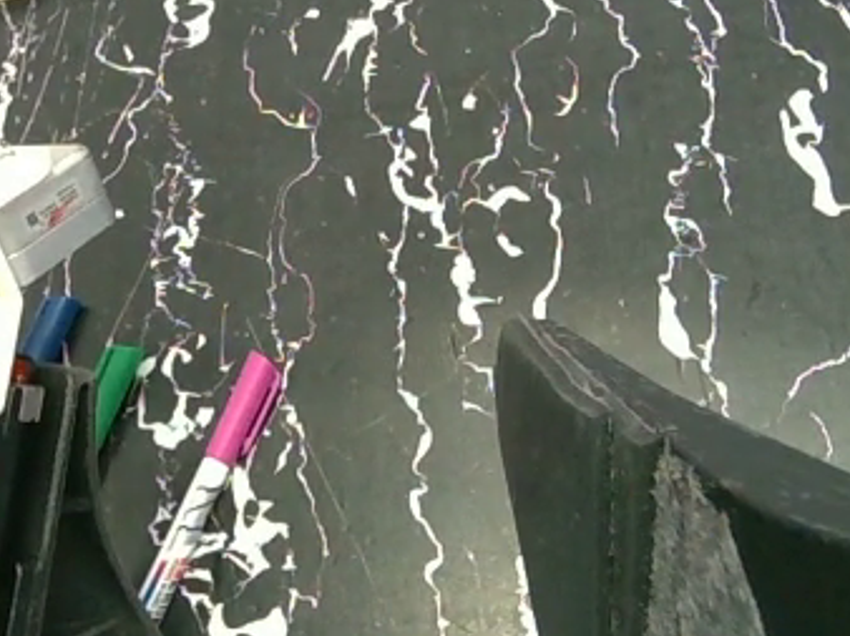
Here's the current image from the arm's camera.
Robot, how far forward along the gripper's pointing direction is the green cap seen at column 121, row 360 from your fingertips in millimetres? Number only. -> 120
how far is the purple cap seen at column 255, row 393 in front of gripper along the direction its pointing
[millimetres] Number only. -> 98
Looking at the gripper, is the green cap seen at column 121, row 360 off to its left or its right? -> left
